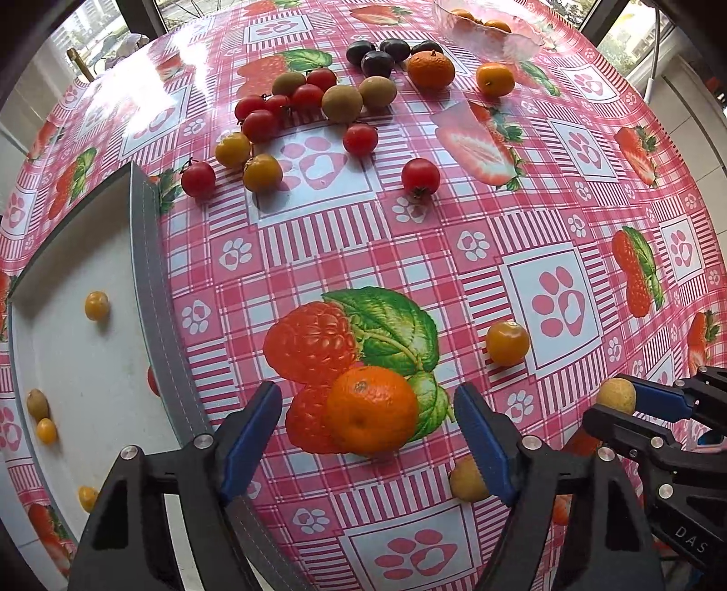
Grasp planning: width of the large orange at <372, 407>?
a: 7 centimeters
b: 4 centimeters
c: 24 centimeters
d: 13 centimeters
b

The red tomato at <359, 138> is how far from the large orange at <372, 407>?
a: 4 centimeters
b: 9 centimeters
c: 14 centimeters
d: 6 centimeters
c

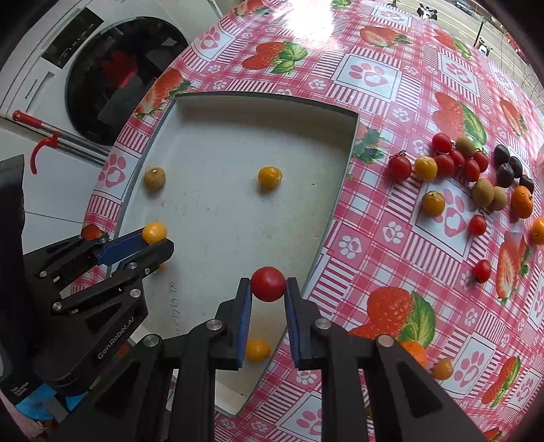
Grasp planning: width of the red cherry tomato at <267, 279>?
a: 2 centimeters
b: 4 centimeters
a

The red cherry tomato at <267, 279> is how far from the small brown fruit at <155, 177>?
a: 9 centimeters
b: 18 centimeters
b

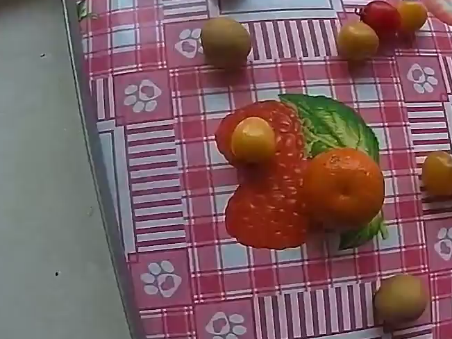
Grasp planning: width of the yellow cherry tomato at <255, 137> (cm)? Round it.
2 centimeters

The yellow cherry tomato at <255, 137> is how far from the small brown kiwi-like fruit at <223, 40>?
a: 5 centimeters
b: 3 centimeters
a

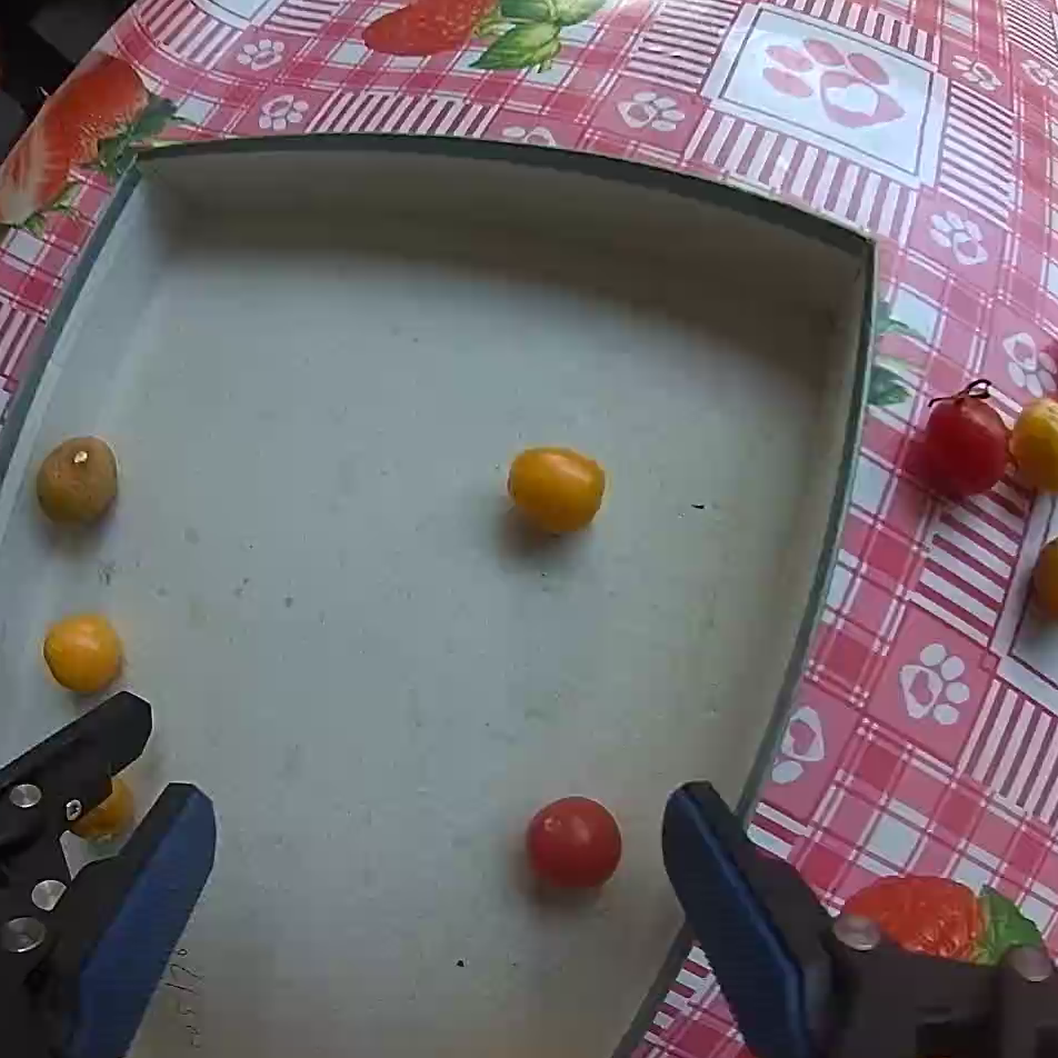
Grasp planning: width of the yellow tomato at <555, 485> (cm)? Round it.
2 centimeters

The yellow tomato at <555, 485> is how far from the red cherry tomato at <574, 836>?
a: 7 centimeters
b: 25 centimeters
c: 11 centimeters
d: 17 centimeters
a

